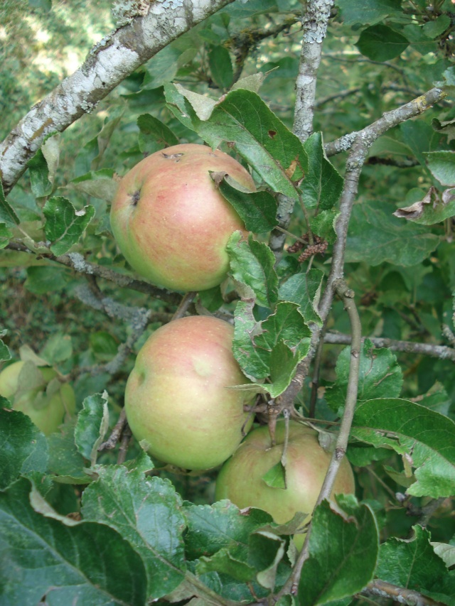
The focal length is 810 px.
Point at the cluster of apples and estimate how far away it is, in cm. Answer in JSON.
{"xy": [199, 346], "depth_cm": 39.2}
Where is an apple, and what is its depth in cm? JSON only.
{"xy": [188, 394], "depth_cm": 38.0}
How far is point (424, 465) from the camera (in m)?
0.362
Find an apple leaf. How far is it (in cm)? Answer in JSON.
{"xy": [248, 135], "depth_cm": 38.2}
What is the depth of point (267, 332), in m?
0.379
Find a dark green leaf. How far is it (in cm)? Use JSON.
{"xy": [141, 521], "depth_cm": 33.4}
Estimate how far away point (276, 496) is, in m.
0.389
